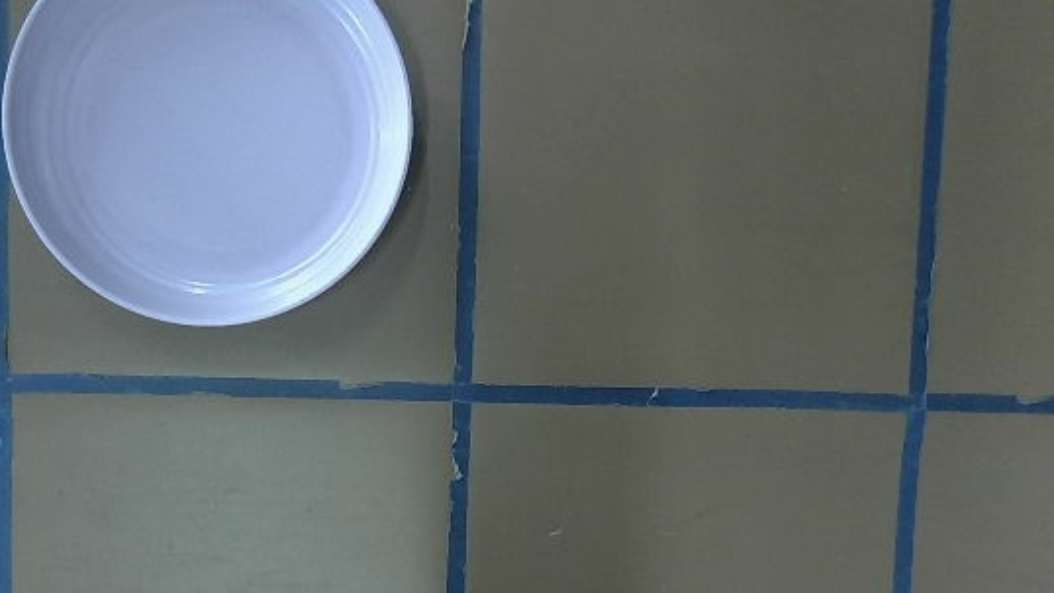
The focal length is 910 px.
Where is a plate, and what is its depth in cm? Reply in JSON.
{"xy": [206, 124], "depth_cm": 46.8}
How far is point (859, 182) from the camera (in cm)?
47.6
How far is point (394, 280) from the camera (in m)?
0.478
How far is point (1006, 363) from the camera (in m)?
0.483
